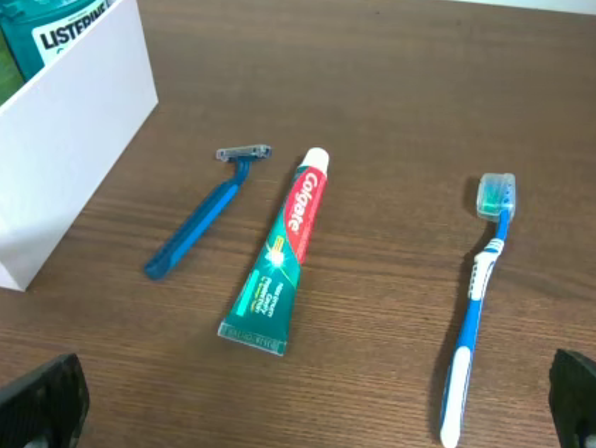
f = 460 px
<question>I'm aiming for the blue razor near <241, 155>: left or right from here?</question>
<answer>left</answer>
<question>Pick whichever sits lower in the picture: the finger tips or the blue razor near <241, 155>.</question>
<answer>the finger tips</answer>
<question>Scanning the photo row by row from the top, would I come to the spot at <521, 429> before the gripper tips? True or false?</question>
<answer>false</answer>
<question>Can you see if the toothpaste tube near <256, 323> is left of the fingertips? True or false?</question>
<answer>true</answer>
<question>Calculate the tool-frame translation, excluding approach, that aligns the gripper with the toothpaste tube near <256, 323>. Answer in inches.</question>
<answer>left 1.1 in, down 3.2 in</answer>
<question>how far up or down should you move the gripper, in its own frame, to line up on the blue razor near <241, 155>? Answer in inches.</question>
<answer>down 1.2 in</answer>
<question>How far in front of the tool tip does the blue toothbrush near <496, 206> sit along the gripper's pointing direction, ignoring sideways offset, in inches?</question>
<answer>roughly 8.1 in</answer>
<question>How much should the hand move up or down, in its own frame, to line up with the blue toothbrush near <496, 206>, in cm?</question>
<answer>down 5.1 cm</answer>
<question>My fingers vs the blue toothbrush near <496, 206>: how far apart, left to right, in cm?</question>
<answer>right 12.3 cm</answer>
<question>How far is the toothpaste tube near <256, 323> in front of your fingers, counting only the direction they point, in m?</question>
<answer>roughly 0.120 m</answer>
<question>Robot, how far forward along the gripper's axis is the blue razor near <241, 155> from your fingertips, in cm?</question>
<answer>roughly 24.9 cm</answer>
